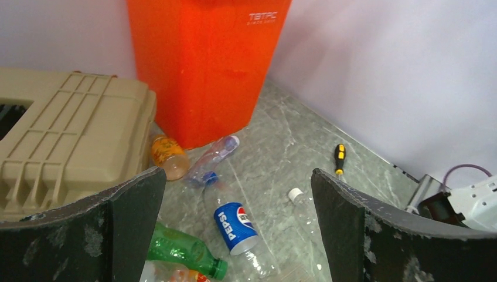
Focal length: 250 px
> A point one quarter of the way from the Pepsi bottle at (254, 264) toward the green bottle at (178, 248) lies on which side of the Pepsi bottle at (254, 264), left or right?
left
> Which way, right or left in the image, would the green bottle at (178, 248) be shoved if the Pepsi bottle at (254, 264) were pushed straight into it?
left
